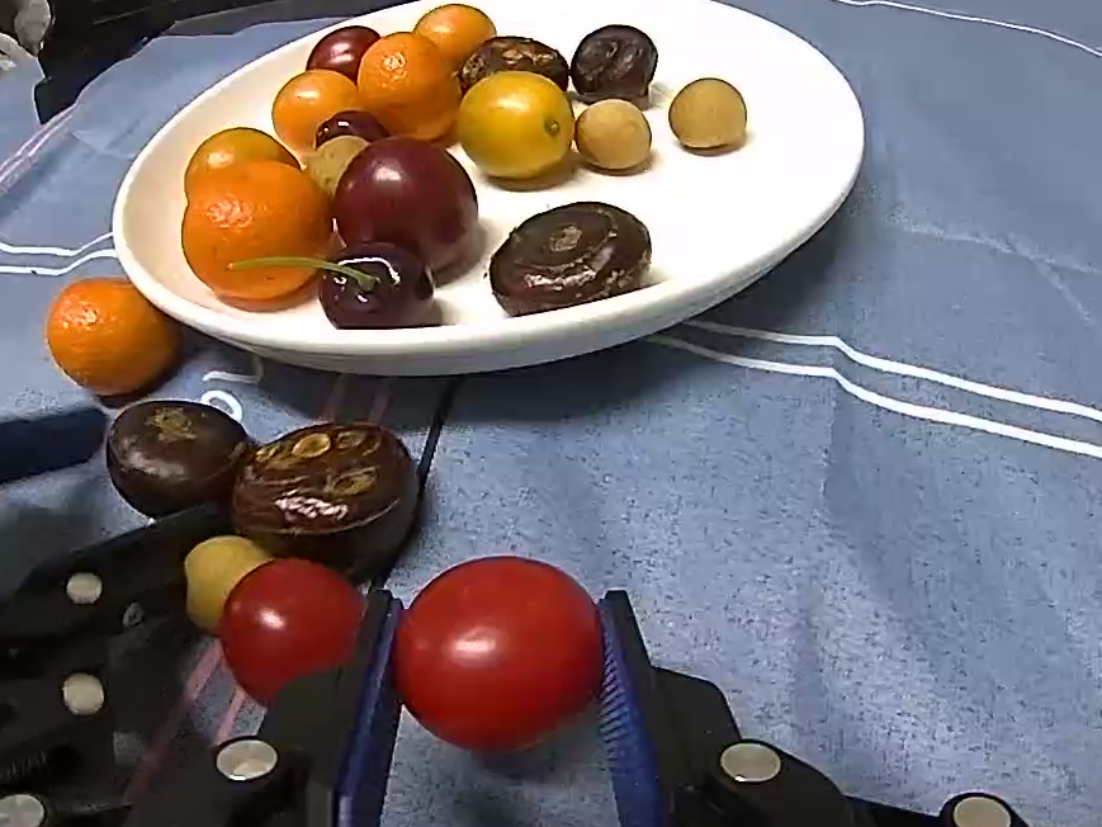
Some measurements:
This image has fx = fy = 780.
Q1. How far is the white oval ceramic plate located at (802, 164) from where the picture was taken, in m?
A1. 0.221 metres

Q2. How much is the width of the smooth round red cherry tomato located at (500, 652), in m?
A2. 0.029 metres

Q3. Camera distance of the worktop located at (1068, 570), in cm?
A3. 13.8 centimetres

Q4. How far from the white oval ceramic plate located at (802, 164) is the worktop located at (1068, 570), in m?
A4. 0.144 metres

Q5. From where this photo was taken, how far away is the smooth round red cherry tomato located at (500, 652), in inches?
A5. 4.0 inches

